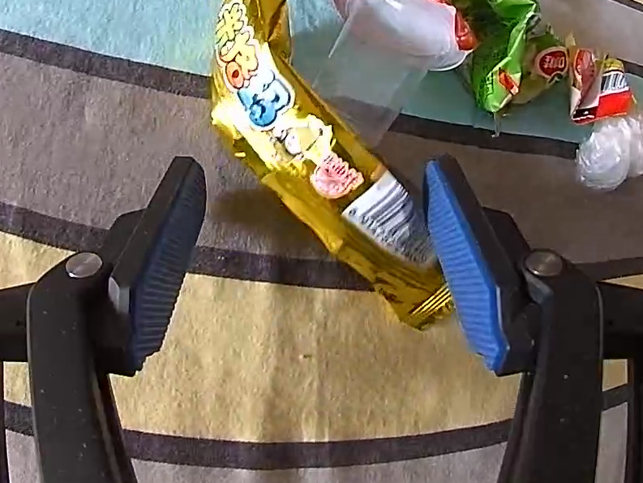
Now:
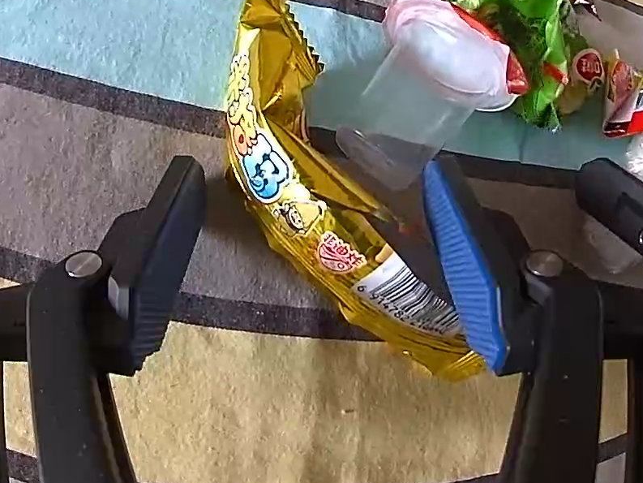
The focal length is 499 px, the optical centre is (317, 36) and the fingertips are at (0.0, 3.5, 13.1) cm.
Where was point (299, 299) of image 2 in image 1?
[258, 246]
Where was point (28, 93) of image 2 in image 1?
[10, 57]
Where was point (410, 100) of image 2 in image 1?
[370, 64]
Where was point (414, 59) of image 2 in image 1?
[369, 26]
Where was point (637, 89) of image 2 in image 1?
[600, 73]
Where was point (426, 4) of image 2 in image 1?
out of view
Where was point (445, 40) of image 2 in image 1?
[395, 7]
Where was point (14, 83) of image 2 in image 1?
out of view
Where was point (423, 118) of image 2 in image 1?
[383, 80]
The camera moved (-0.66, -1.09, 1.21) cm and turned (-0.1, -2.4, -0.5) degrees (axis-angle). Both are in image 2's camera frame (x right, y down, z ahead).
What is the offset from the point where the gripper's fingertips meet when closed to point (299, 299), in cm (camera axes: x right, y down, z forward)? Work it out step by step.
Same point in image 1: (258, 246)
Lens distortion: too large to triangulate
Estimated depth ≈ 11.4 cm
Right of the camera ≈ -0.5 cm
Down from the camera ≈ 6.7 cm
Offset = (right, down, depth) − fingertips = (-0.5, 6.7, 11.4) − (0.0, 3.5, 13.1) = (-0.5, 3.2, -1.7) cm
Would the fingertips close on that exact spot? no
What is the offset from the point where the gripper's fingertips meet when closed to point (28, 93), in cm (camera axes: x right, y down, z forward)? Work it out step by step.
Same point in image 1: (10, 57)
Lens distortion: too large to triangulate
Estimated depth ≈ 12.1 cm
Right of the camera ≈ -8.0 cm
Down from the camera ≈ 1.6 cm
Offset = (right, down, depth) − fingertips = (-8.0, 1.6, 12.1) − (0.0, 3.5, 13.1) = (-8.0, -1.9, -1.0) cm
Would the fingertips close on that exact spot? no
